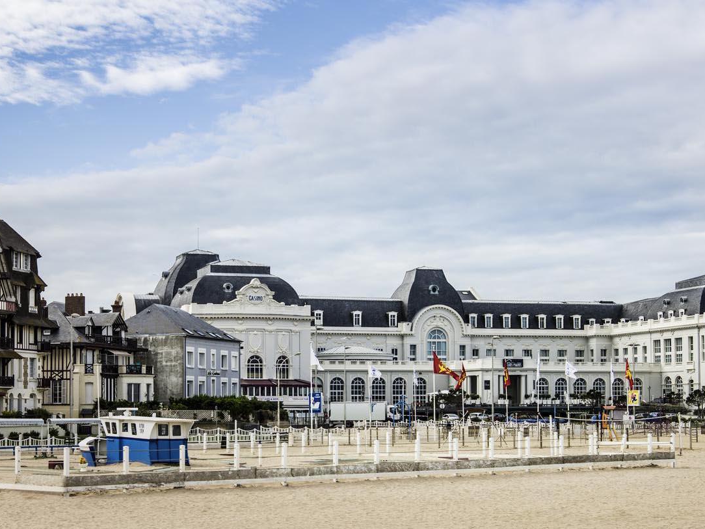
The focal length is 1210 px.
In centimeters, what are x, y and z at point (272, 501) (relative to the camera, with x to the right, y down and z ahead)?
(-208, 620, 3173)

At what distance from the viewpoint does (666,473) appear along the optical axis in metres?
42.5

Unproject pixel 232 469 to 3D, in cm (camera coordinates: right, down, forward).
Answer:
(-353, 602, 3573)

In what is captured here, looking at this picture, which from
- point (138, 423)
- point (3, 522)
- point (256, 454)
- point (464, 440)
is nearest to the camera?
point (3, 522)

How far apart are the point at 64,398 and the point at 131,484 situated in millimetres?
44831

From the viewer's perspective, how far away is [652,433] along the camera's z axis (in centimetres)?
7579

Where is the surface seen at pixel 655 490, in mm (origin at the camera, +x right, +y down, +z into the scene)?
(8863, 6625, 35434)

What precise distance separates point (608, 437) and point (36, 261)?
36691 millimetres

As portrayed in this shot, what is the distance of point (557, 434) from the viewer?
6981 cm

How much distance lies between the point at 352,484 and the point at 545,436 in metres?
39.3

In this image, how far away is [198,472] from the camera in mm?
34646

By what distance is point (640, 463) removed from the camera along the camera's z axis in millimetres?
45319

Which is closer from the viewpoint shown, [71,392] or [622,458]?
[622,458]

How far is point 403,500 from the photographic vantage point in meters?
32.4

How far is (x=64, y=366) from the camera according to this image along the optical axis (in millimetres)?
77211

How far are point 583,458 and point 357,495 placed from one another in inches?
533

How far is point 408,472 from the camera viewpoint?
39045mm

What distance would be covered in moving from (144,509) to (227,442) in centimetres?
2867

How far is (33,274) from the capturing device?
241 ft

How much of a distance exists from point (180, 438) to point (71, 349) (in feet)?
122

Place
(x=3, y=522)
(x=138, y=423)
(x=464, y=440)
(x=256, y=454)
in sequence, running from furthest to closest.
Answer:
(x=464, y=440)
(x=256, y=454)
(x=138, y=423)
(x=3, y=522)

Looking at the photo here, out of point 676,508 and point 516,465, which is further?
point 516,465

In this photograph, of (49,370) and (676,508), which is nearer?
(676,508)
